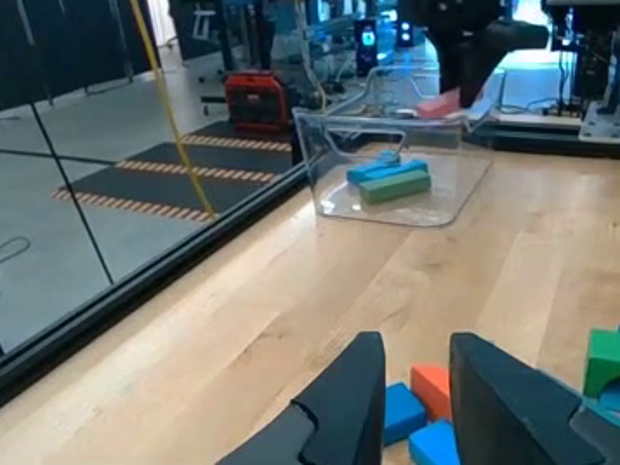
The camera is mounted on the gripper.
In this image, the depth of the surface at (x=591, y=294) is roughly 400 millimetres.
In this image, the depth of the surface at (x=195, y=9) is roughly 4690 millimetres.
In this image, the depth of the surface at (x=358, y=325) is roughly 398 millimetres.
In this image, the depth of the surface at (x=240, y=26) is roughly 4284 millimetres.
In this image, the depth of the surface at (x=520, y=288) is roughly 418 millimetres.
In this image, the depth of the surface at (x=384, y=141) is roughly 521 millimetres.
